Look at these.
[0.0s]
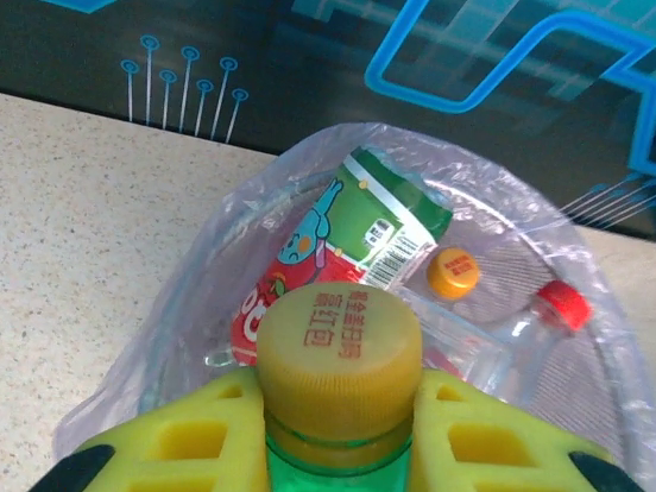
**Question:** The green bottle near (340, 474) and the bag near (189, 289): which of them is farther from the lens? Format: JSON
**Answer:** {"value": "bag"}

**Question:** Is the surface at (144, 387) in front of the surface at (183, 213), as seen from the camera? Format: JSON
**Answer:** {"value": true}

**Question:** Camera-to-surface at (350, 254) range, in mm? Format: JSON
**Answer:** {"value_mm": 208}

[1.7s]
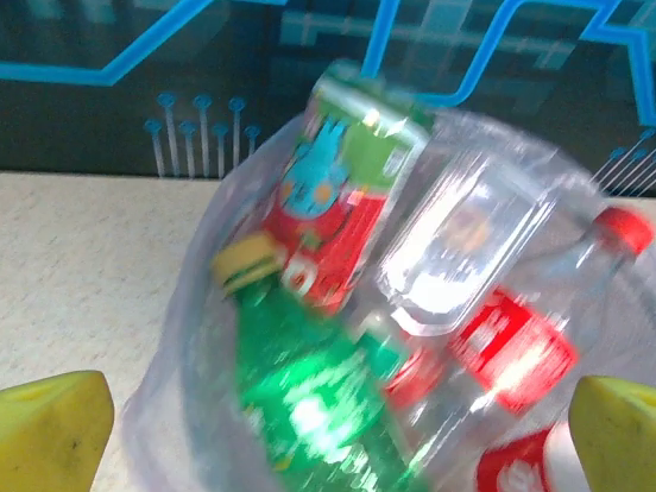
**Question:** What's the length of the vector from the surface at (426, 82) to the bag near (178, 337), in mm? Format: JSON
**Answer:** {"value_mm": 402}

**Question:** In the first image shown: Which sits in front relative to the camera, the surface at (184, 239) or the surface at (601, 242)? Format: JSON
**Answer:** {"value": "surface at (184, 239)"}

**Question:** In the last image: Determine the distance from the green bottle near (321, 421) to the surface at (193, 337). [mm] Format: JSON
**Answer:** {"value_mm": 70}

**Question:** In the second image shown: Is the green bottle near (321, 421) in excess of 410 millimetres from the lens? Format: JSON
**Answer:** {"value": false}

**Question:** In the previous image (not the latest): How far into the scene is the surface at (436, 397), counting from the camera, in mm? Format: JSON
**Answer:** {"value_mm": 80}

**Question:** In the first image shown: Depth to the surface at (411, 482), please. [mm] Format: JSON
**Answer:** {"value_mm": 74}

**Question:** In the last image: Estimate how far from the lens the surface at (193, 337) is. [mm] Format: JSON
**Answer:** {"value_mm": 212}

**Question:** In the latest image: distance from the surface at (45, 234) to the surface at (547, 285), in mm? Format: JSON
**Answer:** {"value_mm": 510}

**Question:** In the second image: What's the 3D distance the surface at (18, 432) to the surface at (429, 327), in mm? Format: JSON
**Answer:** {"value_mm": 195}

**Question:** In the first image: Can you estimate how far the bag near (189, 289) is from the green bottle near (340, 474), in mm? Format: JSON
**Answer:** {"value_mm": 132}

